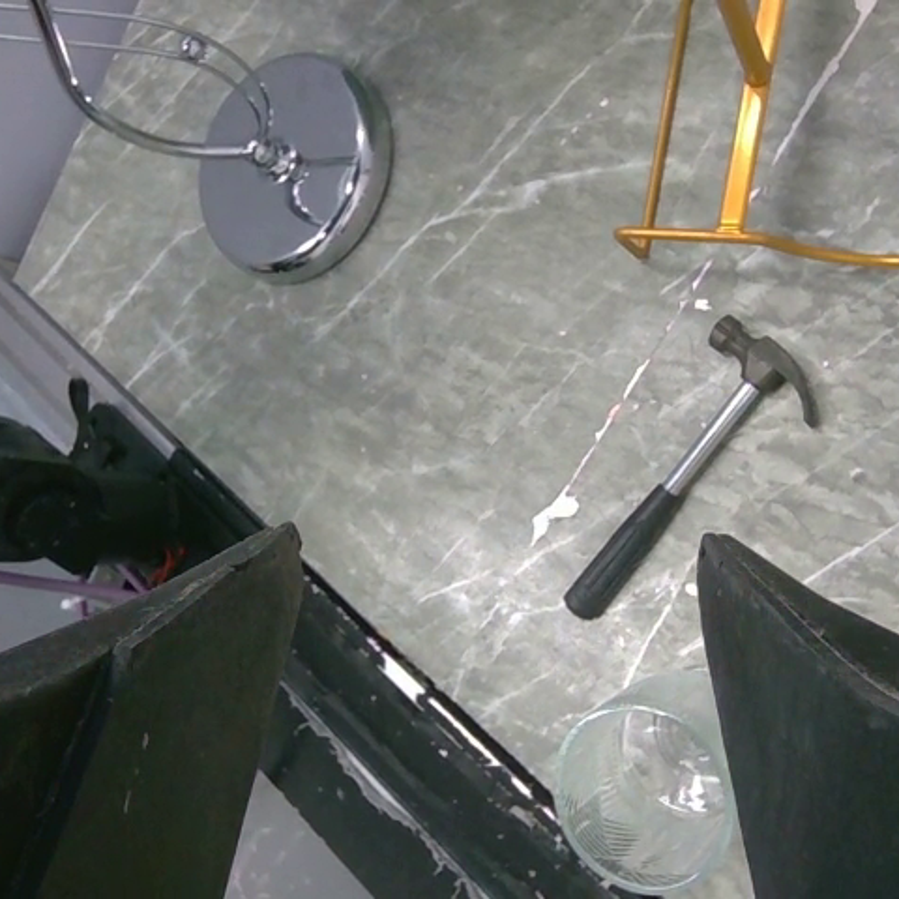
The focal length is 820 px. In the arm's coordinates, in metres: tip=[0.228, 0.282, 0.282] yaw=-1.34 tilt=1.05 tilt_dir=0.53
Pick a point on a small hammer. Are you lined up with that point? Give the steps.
Small hammer: pixel (772, 369)
Spot straight below the gripper: (775, 539)
Offset right in the picture ≈ 0.004 m
Offset up in the picture ≈ 0.078 m
Picture right, in the arm's axes = (cos(yaw), sin(yaw)) = (cos(-1.34), sin(-1.34)) = (0.229, -0.973)
Picture up, in the arm's axes = (-sin(yaw), cos(yaw)) = (0.973, 0.229)
Move = offset right × picture right + offset up × picture up = 0.004 × (0.229, -0.973) + 0.078 × (0.973, 0.229) = (0.077, 0.014) m
Goal = tip + move = (0.228, 0.282) + (0.077, 0.014) = (0.305, 0.296) m
Distance to move = √(0.077² + 0.014²) = 0.078 m
Lined up (within 0.02 m)? 0.078 ≥ 0.02, so no
